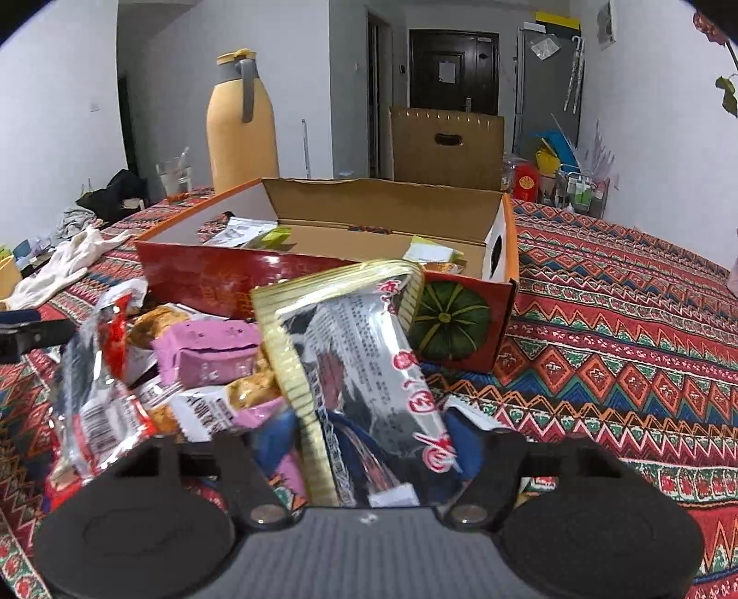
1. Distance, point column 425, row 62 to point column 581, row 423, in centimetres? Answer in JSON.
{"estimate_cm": 497.7}
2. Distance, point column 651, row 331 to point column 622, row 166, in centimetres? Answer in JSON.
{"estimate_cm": 161.8}
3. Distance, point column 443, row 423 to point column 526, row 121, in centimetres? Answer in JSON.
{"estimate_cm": 302.3}
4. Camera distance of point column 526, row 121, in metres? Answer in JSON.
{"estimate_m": 2.220}
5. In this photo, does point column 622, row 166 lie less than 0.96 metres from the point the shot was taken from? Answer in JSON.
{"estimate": false}
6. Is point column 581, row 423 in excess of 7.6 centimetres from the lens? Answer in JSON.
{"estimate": true}
